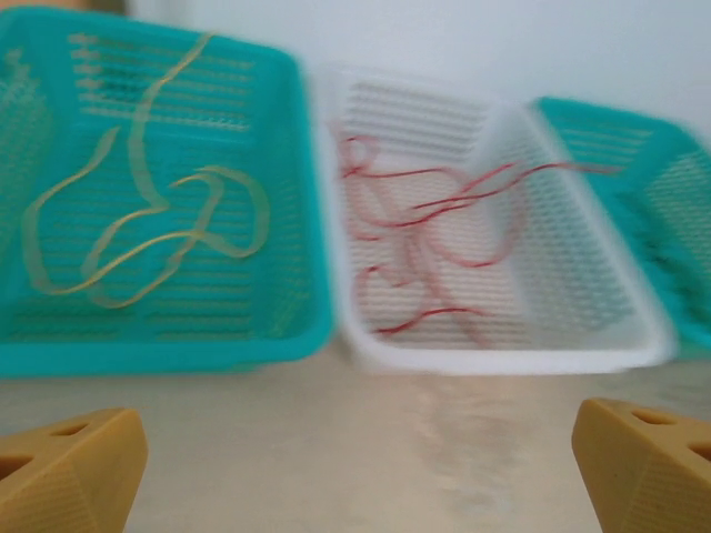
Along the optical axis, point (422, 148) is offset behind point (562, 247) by 11.4 cm.
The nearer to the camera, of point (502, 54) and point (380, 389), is point (380, 389).
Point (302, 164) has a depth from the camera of 34.9 cm.
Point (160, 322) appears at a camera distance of 34.0 cm.
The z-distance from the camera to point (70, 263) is 35.0 cm.
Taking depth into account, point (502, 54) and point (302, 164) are 36.5 cm apart.
